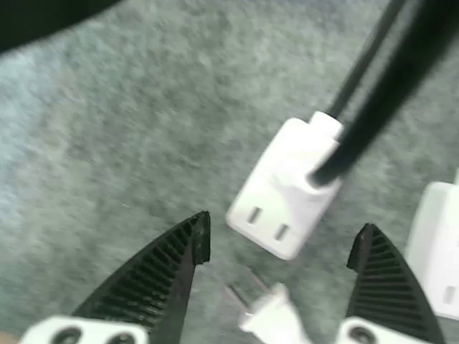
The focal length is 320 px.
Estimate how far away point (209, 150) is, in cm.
14.9
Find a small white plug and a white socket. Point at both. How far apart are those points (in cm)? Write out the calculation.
Small white plug: at (272, 314), depth ≈ 14.4 cm
White socket: at (281, 200), depth ≈ 14.4 cm
Offset across the image ≈ 5.0 cm
Depth offset = 14.4 - 14.4 = 0.0 cm
Total distance = √(offset across the image² + depth offset²) = √(5.0² + 0.0²) = 5.0 cm
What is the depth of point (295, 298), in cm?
15.3
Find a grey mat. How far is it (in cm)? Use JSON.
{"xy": [108, 129], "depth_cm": 15.2}
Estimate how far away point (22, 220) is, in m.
0.162
